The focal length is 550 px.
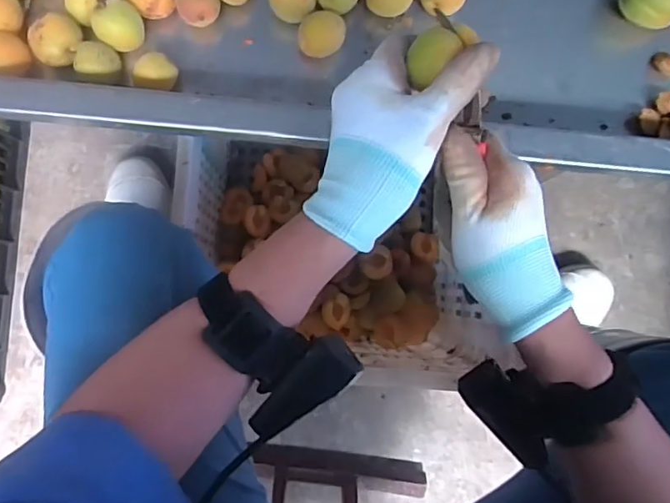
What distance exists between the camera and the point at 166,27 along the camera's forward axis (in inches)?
17.76

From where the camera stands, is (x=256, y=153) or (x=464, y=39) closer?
(x=464, y=39)

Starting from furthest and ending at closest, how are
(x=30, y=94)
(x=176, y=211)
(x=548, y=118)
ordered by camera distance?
(x=176, y=211) > (x=548, y=118) > (x=30, y=94)

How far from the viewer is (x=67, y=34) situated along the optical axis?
403 mm

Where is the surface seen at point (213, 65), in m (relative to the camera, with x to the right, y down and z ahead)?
(-0.108, -0.164, 0.467)

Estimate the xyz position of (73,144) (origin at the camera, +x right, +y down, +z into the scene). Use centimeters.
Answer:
(-40.5, -16.5, 81.1)

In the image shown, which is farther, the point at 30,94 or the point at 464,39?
the point at 30,94

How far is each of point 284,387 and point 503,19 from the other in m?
0.345

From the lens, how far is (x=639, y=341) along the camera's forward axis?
0.512 metres

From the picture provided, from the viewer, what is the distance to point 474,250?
13.33 inches

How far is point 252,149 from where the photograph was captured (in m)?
0.852

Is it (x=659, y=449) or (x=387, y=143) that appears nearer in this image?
(x=387, y=143)

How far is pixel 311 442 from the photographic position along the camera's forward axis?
0.835 metres

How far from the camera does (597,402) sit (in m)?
0.341

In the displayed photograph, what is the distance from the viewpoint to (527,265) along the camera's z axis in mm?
339

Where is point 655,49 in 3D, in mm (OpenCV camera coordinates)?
(265, -169, 469)

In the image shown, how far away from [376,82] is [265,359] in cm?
17.2

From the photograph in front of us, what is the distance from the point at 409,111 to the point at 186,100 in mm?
174

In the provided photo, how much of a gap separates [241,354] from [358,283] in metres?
0.459

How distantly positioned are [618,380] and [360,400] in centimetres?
52.8

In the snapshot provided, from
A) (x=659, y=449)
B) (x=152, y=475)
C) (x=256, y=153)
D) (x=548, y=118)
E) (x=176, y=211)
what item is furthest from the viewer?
(x=256, y=153)

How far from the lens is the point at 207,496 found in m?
0.338

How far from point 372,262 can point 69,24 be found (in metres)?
0.476
